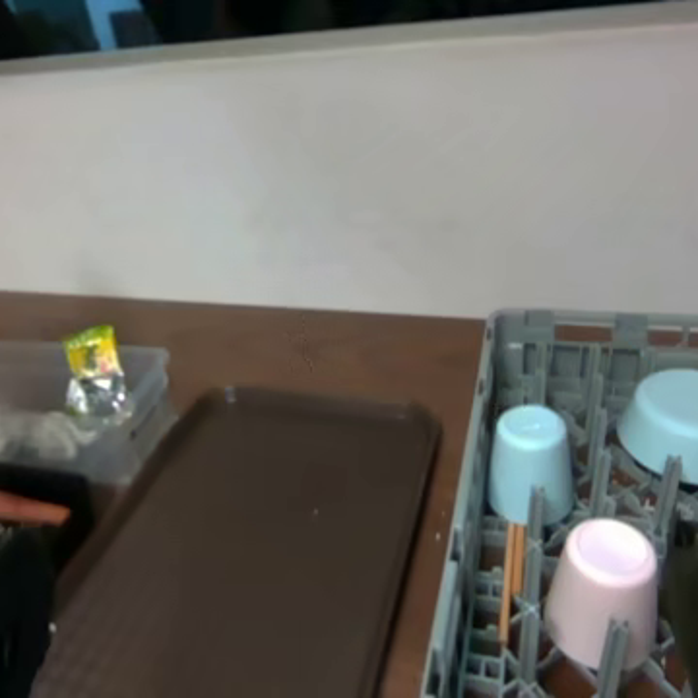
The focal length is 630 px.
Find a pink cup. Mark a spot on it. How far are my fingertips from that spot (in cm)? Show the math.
Where the fingertips would meet: at (341, 577), depth: about 9.5 cm
Pink cup: at (605, 582), depth: about 39.7 cm
Ahead = object depth - fingertip depth = 39.7 - 9.5 = 30.2 cm
Right of the fingertips: about 16.7 cm
Down from the fingertips: about 11.5 cm
Total distance = sqrt(ahead^2 + right^2 + down^2) = sqrt(30.2^2 + 16.7^2 + 11.5^2) = 36.4 cm
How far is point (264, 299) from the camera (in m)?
0.976
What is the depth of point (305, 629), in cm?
50.7
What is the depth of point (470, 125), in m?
0.747
